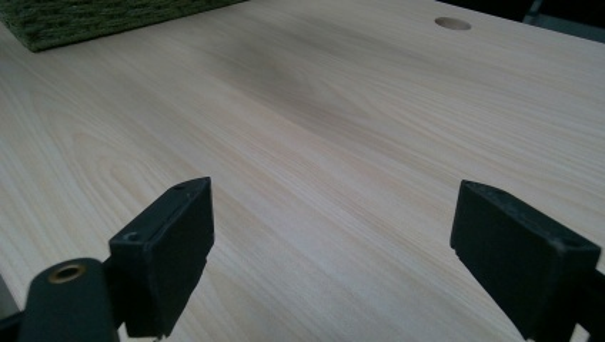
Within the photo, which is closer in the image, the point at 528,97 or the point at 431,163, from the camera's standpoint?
the point at 431,163

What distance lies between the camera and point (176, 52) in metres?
0.325

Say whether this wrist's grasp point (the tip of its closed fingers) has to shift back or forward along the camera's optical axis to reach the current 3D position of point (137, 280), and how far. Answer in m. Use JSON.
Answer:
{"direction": "back", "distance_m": 0.047}

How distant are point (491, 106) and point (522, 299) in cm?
25.4

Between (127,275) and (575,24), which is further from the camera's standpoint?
(575,24)

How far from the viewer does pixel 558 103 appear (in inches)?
11.28

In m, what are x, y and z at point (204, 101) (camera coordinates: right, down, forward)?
(-0.082, -0.058, 0.261)

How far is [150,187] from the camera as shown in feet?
0.632

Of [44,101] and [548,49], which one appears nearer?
[44,101]

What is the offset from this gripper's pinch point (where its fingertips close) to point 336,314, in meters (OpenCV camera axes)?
(0.007, 0.060, 0.031)

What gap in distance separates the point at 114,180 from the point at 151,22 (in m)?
0.260

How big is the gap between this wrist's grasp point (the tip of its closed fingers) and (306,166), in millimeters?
100

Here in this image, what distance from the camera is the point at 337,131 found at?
9.44 inches

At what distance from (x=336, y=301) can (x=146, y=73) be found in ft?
0.874

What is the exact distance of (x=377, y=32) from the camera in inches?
15.27

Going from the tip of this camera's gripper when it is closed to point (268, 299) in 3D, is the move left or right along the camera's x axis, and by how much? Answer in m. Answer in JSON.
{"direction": "left", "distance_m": 0.025}

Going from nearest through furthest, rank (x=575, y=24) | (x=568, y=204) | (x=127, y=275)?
(x=127, y=275), (x=568, y=204), (x=575, y=24)

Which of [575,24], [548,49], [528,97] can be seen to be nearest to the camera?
[528,97]

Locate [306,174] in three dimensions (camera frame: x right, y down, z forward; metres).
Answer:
(0.003, 0.003, 0.206)

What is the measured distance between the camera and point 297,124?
0.802ft

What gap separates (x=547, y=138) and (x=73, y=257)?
333 mm

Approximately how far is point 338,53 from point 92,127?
24.5 cm

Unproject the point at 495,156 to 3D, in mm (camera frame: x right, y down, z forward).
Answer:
(144, -11, 229)

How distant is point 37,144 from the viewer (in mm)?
217

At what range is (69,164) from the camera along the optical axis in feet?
0.668

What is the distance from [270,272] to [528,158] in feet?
0.675

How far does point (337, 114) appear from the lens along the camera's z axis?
0.256 meters
